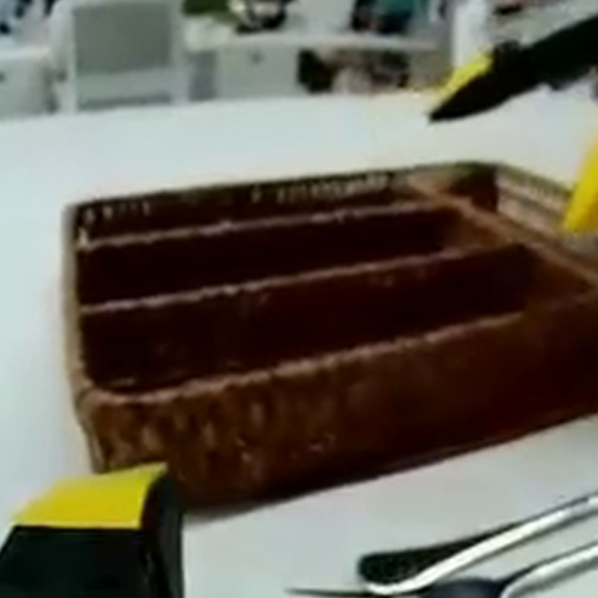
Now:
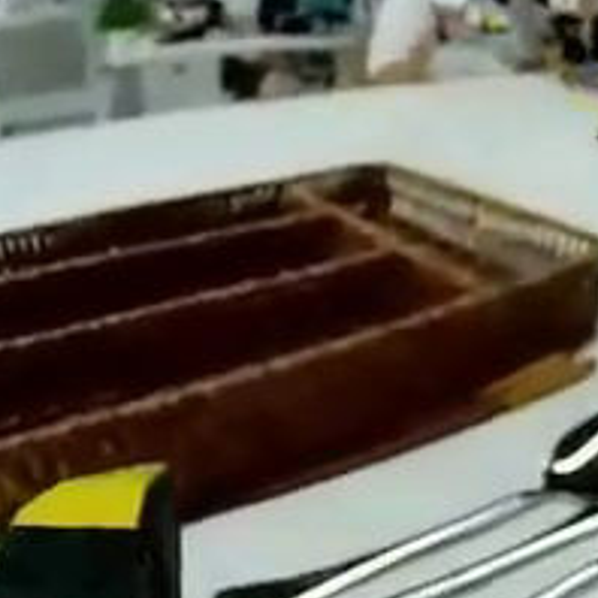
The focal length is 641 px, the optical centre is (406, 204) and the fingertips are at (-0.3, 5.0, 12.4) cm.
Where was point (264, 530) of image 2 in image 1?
[404, 498]
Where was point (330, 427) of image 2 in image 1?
[465, 404]
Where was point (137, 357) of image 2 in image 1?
[271, 325]
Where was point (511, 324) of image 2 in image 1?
out of view
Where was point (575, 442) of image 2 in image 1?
out of view
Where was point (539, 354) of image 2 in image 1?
out of view
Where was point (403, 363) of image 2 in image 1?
[533, 349]
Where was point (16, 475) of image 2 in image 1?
[158, 432]
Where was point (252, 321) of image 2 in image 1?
[383, 299]
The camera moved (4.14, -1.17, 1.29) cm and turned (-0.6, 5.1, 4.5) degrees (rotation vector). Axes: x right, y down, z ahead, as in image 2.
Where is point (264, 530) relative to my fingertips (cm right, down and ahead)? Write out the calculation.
Match in image 1: (404, 498)
Lens distortion: too large to triangulate
Estimated depth ≈ 21.5 cm
Right of the camera ≈ -5.4 cm
Down from the camera ≈ 12.3 cm
Offset = (right, down, depth) − fingertips = (-5.4, 12.3, 21.5) − (-0.3, 5.0, 12.4) = (-5.1, 7.3, 9.1) cm
Between the fingers? no
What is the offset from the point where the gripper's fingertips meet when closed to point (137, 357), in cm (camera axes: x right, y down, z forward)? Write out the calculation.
Match in image 1: (271, 325)
Lens distortion: too large to triangulate
Estimated depth ≈ 28.5 cm
Right of the camera ≈ -13.0 cm
Down from the camera ≈ 7.5 cm
Offset = (right, down, depth) − fingertips = (-13.0, 7.5, 28.5) − (-0.3, 5.0, 12.4) = (-12.7, 2.5, 16.1) cm
Between the fingers? no
